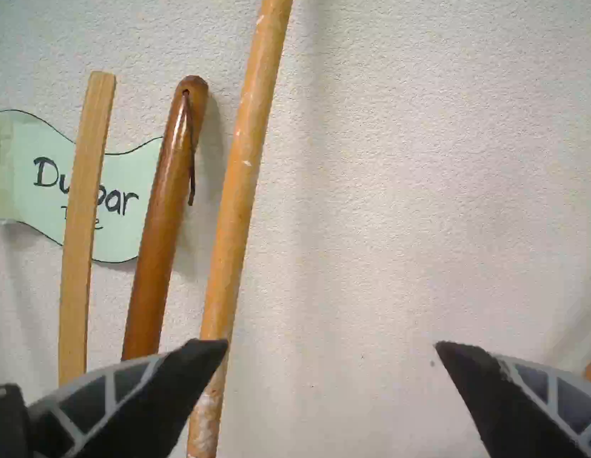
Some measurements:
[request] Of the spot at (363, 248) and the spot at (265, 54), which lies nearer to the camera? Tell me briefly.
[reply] The spot at (265, 54) sits closer.
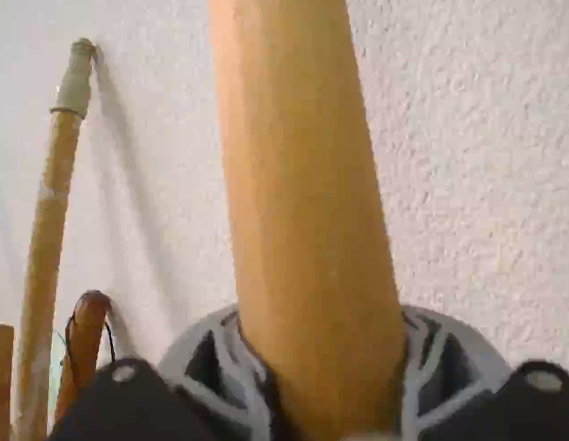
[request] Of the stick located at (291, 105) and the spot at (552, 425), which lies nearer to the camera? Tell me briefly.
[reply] The spot at (552, 425) sits closer.
